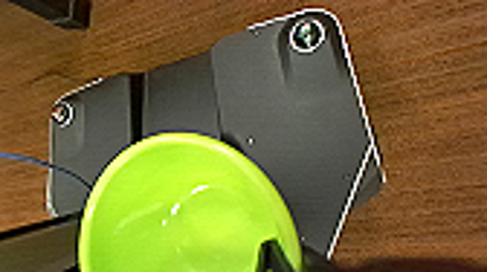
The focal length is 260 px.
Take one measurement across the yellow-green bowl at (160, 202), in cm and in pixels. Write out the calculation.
Physical size ≈ 10.5 cm
Opposite edges: (88, 202), (282, 202)
Size in the image = 282 - 88 = 194 px
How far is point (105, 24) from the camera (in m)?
0.86
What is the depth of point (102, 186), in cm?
14.4
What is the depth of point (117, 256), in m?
0.15
